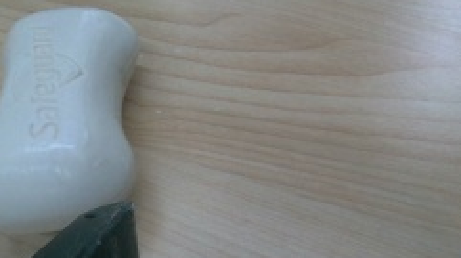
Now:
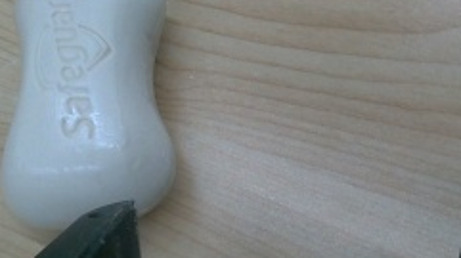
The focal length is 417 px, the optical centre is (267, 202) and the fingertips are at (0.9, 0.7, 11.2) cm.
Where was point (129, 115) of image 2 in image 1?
[94, 123]
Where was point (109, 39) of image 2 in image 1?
[83, 65]
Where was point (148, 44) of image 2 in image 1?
[118, 76]
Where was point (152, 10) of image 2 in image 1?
[124, 50]
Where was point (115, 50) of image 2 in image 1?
[87, 73]
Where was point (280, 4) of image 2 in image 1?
[240, 56]
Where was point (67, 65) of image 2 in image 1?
[42, 83]
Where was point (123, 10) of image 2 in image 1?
[98, 45]
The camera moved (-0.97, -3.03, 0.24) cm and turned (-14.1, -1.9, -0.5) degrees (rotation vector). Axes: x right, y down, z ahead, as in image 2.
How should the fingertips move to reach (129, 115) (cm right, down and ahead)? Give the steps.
Match in image 1: (94, 123)
Lens distortion: small
With the camera's turn undone = (94, 123) rotated by (14.1, 1.9, 0.5) degrees = (98, 9)
Disparity in y = 9 - 115 = -106 px
Pixels from centre = 9 - 202 = -193 px
Depth = (focal length · move down - pixels from centre · move ahead) / disparity = (417 · (-3.03) - (-193) · 0.24) / (-106) = (-1263.51 - (-46.32)) / (-106) = -1217.19 / (-106) = 11.5 cm
Right of the camera = (x - centre x) · depth / focal length = (129 - 267) · 11.5 / 417 = -3.8 cm
Down from the camera = (y - centre y) · depth / focal length = (115 - 202) · 11.5 / 417 = -2.4 cm
Offset = (right, down, depth) - fingertips = (-3.8, -2.4, 11.5) - (0.9, 0.7, 11.2) = (-4.7, -3.1, 0.3) cm
Between the fingers? no
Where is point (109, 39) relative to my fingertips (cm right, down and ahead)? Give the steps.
Match in image 1: (83, 65)
Lens distortion: small
With the camera's turn undone = (83, 65) rotated by (14.1, 1.9, 0.5) degrees = (80, -60)
Disparity in y = -60 - 39 = -99 px
Pixels from centre = -60 - 202 = -262 px
Depth = (focal length · move down - pixels from centre · move ahead) / disparity = (417 · (-3.03) - (-262) · 0.24) / (-99) = (-1263.51 - (-62.88)) / (-99) = -1200.63 / (-99) = 12.1 cm
Right of the camera = (x - centre x) · depth / focal length = (109 - 267) · 12.1 / 417 = -4.6 cm
Down from the camera = (y - centre y) · depth / focal length = (39 - 202) · 12.1 / 417 = -4.7 cm
Offset = (right, down, depth) - fingertips = (-4.6, -4.7, 12.1) - (0.9, 0.7, 11.2) = (-5.5, -5.4, 0.9) cm
Between the fingers? no
